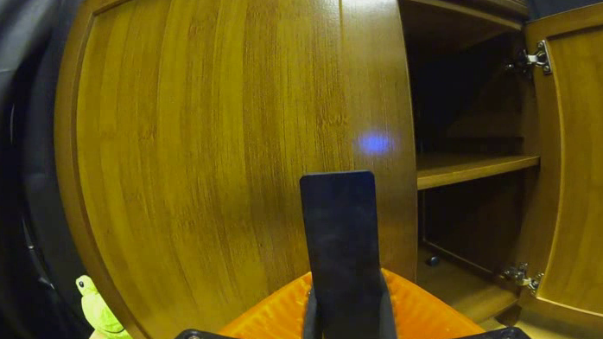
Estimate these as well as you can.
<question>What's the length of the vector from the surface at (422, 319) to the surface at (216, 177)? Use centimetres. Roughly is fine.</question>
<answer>Around 13 cm.</answer>
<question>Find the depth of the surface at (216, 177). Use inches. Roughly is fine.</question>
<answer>Around 6 in.</answer>
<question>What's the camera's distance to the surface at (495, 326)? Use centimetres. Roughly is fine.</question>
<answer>Around 34 cm.</answer>
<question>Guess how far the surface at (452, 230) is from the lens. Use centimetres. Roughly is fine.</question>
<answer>Around 51 cm.</answer>
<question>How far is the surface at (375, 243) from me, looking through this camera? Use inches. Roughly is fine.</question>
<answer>Around 4 in.</answer>
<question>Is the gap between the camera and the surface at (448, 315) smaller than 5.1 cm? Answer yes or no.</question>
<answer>No.</answer>
